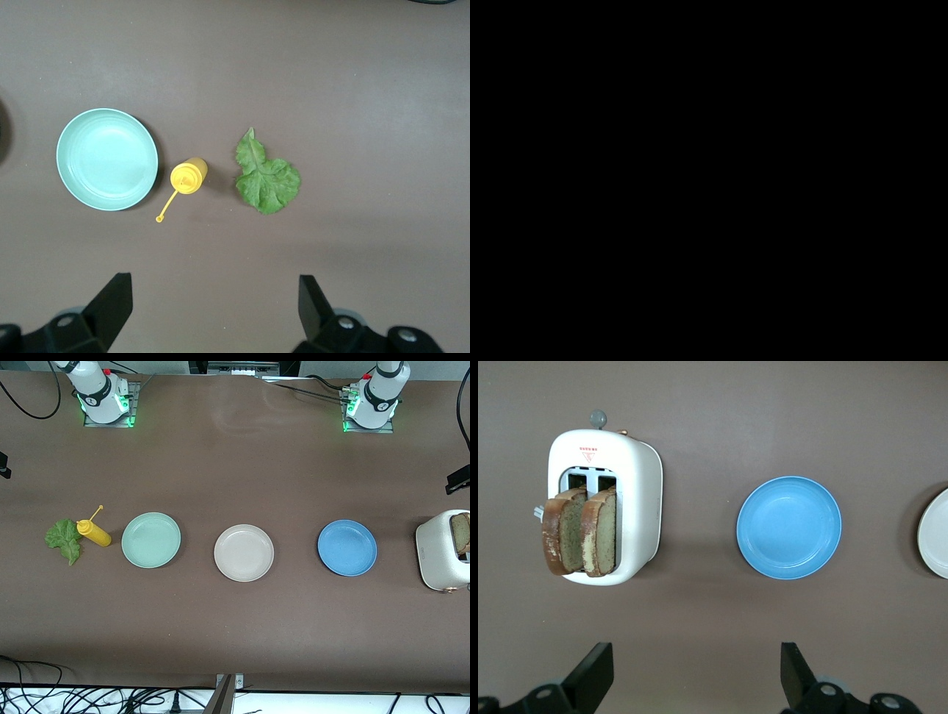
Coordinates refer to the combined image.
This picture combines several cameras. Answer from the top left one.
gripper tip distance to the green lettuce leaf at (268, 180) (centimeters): 41
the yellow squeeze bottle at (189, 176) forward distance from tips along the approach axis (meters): 0.26
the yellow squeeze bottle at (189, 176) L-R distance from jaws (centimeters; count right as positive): -6
